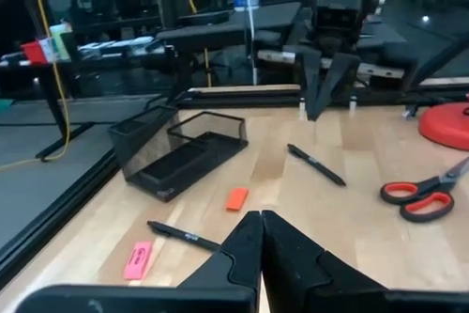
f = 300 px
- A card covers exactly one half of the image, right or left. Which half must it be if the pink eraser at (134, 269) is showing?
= right
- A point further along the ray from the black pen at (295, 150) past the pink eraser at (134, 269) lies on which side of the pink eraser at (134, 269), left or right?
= left
